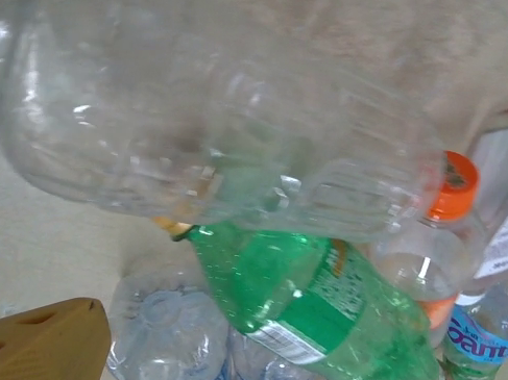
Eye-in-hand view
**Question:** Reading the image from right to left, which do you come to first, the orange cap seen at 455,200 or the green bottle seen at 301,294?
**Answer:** the orange cap

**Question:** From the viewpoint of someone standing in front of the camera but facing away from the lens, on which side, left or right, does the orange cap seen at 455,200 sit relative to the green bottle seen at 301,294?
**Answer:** right

